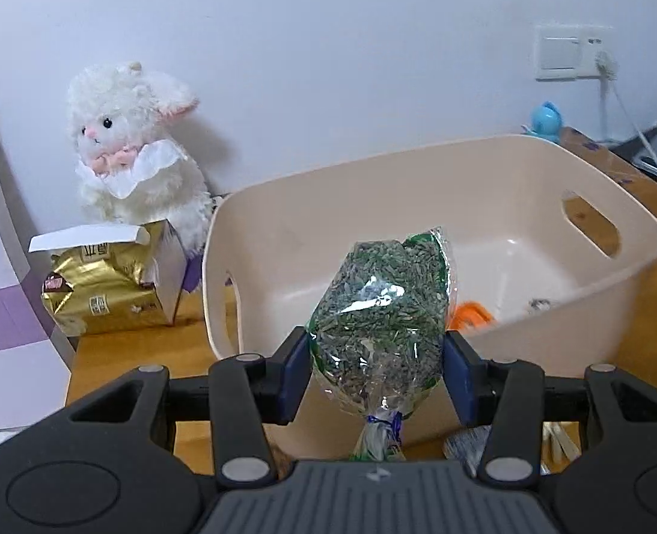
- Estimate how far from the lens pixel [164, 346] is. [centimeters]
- 40.2 centimeters or so.
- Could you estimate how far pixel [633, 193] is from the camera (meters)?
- It's 0.479 meters away.
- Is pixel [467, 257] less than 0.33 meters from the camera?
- No
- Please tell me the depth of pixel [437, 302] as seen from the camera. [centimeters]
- 14.4 centimeters, roughly.
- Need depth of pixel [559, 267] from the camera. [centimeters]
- About 38.1 centimeters.
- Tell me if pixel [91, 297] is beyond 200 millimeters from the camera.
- Yes
